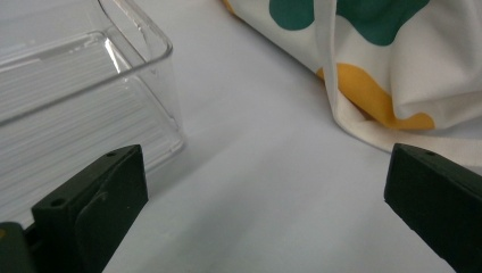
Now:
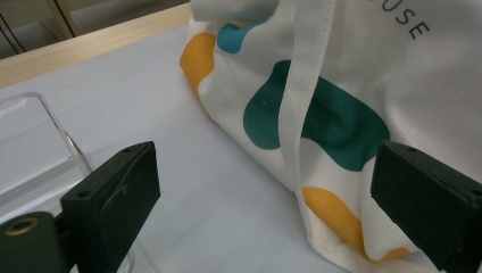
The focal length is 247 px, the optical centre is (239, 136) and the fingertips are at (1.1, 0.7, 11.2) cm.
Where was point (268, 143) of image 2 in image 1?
[295, 24]
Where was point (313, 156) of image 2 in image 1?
[342, 34]
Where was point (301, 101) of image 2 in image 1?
out of view
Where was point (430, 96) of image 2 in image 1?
out of view
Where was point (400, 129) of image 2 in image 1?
out of view
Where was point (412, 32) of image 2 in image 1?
out of view
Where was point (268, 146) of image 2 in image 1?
[295, 26]
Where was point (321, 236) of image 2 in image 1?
[345, 111]
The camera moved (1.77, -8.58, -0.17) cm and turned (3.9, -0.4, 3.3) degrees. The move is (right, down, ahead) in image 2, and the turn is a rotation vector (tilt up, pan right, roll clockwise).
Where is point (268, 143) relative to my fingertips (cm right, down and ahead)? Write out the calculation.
In image 1: (295, 24)
Lens distortion: small
With the camera's turn undone = (295, 24) rotated by (-3.9, 0.4, -3.3) degrees = (289, 41)
Shift in y = 41 - 143 = -102 px
Pixels from centre = 41 - 136 = -95 px
Depth = (focal length * move down - pixels from centre * move ahead) / shift = (247 * (-8.58) - (-95) * (-0.17)) / (-102) = (-2119.26 - 16.15) / (-102) = -2135.41 / (-102) = 20.9 cm
Right of the camera = (x - centre x) * depth / focal length = (268 - 239) * 20.9 / 247 = 2.5 cm
Down from the camera = (y - centre y) * depth / focal length = (143 - 136) * 20.9 / 247 = 0.6 cm
From the fingertips = (right, down, depth) - fingertips = (2.5, 0.6, 20.9) - (1.1, 0.7, 11.2) = (1.4, -0.1, 9.7) cm
If I closed now, would that point be between the fingertips? no
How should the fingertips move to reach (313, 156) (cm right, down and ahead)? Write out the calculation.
In image 1: (342, 34)
Lens distortion: small
With the camera's turn undone = (342, 34) rotated by (-3.9, 0.4, -3.3) degrees = (336, 47)
Shift in y = 47 - 156 = -109 px
Pixels from centre = 47 - 136 = -89 px
Depth = (focal length * move down - pixels from centre * move ahead) / shift = (247 * (-8.58) - (-89) * (-0.17)) / (-109) = (-2119.26 - 15.13) / (-109) = -2134.39 / (-109) = 19.6 cm
Right of the camera = (x - centre x) * depth / focal length = (313 - 239) * 19.6 / 247 = 5.9 cm
Down from the camera = (y - centre y) * depth / focal length = (156 - 136) * 19.6 / 247 = 1.6 cm
From the fingertips = (right, down, depth) - fingertips = (5.9, 1.6, 19.6) - (1.1, 0.7, 11.2) = (4.8, 0.9, 8.4) cm
If I closed now, would that point be between the fingertips? no
